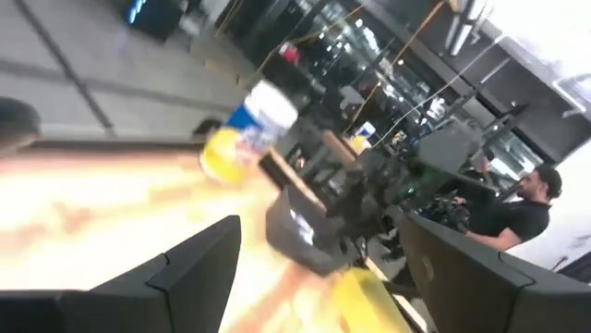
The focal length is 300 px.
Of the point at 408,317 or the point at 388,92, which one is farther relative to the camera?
the point at 388,92

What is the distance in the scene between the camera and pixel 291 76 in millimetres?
4885

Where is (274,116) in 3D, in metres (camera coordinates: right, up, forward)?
(-0.044, 0.104, 0.587)

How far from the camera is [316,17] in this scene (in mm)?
4690

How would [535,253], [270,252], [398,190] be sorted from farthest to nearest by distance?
[535,253] > [270,252] > [398,190]

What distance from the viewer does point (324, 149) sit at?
222.8 cm

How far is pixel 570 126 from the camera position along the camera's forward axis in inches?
152.06

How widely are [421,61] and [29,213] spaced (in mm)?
4944

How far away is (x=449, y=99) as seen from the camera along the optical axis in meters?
4.411

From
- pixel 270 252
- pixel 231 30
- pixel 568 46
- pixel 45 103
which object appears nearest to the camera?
pixel 270 252

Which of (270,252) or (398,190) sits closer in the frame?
(398,190)

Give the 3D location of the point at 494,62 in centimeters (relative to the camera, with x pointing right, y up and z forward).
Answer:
(277.0, 150.0, 415.9)

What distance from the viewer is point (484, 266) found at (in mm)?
66

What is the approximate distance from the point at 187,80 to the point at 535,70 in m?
4.358

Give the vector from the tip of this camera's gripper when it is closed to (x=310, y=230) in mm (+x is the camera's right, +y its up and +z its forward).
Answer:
(23, -132, 628)

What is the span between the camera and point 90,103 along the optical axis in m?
1.900

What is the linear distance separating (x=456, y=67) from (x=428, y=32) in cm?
65.4

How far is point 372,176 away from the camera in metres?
0.486

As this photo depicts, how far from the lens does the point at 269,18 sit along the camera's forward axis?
4.865 meters

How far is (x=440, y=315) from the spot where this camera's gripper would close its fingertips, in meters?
0.046

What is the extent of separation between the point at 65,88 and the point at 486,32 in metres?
4.917

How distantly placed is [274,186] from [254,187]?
98 mm

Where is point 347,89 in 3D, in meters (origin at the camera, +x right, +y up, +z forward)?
(0.790, 1.258, 4.703)

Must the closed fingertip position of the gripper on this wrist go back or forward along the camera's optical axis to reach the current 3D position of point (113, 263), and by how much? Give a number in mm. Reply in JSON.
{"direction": "forward", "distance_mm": 242}

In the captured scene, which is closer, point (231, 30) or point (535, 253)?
point (535, 253)

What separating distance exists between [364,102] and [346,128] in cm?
48.0

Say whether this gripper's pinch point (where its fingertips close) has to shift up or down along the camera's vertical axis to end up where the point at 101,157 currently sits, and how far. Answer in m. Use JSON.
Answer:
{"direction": "up", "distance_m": 0.037}
